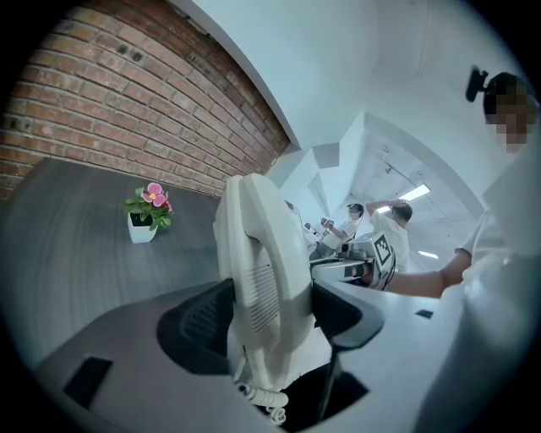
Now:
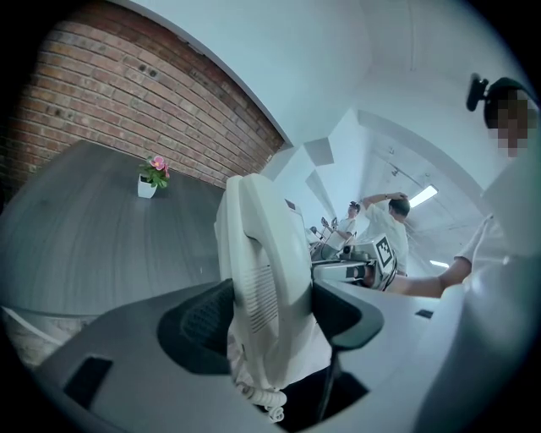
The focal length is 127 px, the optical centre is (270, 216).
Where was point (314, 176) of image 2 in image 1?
[316, 178]
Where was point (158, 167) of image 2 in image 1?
[156, 202]
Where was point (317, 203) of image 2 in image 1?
[313, 201]
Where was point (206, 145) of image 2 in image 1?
[206, 151]
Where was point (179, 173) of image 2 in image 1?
[174, 187]
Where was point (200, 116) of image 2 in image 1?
[199, 114]
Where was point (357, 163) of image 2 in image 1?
[353, 161]
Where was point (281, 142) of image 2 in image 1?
[287, 143]
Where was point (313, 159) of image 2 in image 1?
[318, 162]
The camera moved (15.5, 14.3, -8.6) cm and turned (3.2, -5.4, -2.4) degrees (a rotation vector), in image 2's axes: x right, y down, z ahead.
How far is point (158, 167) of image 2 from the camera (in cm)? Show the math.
Match in image 1: (156, 202)
Lens distortion: too large to triangulate
Depth by eye: about 34.8 cm
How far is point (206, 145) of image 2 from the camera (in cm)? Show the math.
Match in image 1: (206, 151)
Lens distortion: too large to triangulate
Depth by eye: about 74.0 cm
